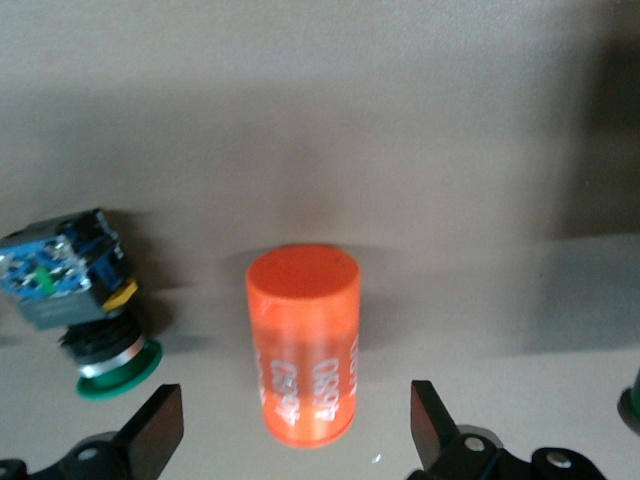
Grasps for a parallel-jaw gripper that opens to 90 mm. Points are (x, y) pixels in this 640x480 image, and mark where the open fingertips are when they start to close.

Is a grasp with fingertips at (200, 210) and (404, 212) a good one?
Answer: No

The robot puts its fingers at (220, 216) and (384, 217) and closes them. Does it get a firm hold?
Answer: No

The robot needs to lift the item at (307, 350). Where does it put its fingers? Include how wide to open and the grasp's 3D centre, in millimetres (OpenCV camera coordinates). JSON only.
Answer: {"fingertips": [[237, 336], [377, 333]], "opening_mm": 64, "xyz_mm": [-7, 42, 178]}

